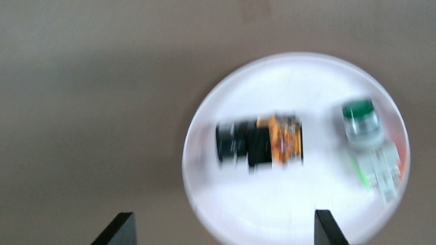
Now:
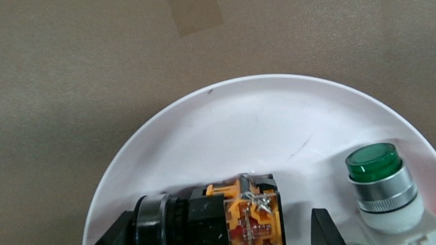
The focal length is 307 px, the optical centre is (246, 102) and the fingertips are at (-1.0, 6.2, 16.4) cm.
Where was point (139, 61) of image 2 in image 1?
[218, 39]
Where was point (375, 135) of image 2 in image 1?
[361, 92]
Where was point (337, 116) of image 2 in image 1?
[338, 80]
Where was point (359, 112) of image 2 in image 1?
[352, 79]
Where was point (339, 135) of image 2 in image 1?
[338, 91]
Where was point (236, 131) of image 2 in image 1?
[275, 87]
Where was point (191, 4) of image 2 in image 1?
[252, 2]
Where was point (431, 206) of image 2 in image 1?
[388, 135]
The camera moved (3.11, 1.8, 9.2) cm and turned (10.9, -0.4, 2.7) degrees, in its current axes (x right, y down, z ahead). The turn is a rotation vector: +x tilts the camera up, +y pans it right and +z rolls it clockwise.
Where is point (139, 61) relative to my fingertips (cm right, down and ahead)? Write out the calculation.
In image 1: (218, 39)
Lens distortion: small
Without the rotation = (218, 39) rotated by (-10.9, 0.4, -2.7) degrees = (219, 100)
Disparity in x = 219 − 139 = 80 px
Pixels from centre = 219 − 246 = -27 px
Depth = (focal length × move right − pixels from centre × move ahead) ÷ disparity = (307 × 3.11 − (-27) × 9.2) ÷ 80 = (954.77 − (-248.4)) ÷ 80 = 1203.17 ÷ 80 = 15.0 cm
Right of the camera = (x − centre x) × depth ÷ focal length = (139 − 246) × 15.0 ÷ 307 = -5.2 cm
Down from the camera = (y − centre y) × depth ÷ focal length = (61 − 102) × 15.0 ÷ 307 = -2.0 cm
Offset = (right, down, depth) − fingertips = (-5.2, -2.0, 15.0) − (-1.0, 6.2, 16.4) = (-4.2, -8.2, -1.4) cm
Between the fingers? no
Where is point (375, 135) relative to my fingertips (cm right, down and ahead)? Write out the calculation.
In image 1: (361, 92)
Lens distortion: small, but the parallax is too slight for a reliable depth
Depth by eye ≈ 14.9 cm
Right of the camera = (x − centre x) × depth ÷ focal length = (375 − 246) × 14.9 ÷ 307 = 6.3 cm
Down from the camera = (y − centre y) × depth ÷ focal length = (135 − 102) × 14.9 ÷ 307 = 1.6 cm
Offset = (right, down, depth) − fingertips = (6.3, 1.6, 14.9) − (-1.0, 6.2, 16.4) = (7.3, -4.6, -1.5) cm
Between the fingers? no
